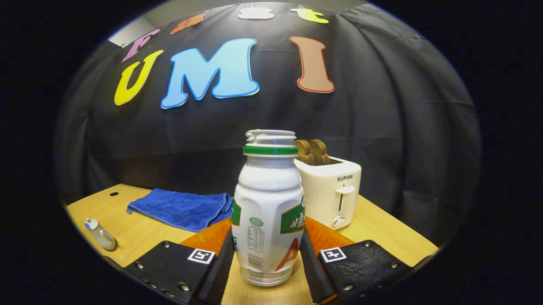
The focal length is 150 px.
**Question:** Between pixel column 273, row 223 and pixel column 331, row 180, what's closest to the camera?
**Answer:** Pixel column 273, row 223.

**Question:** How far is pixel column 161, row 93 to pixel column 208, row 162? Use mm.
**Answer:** 361 millimeters.

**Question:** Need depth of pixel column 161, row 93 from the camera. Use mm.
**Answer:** 372 millimeters.

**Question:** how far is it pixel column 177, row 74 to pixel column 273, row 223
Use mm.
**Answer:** 588 millimeters.

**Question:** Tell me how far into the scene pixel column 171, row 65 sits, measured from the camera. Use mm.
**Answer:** 358 millimeters.

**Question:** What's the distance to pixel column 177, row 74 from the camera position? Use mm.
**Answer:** 366 millimeters.

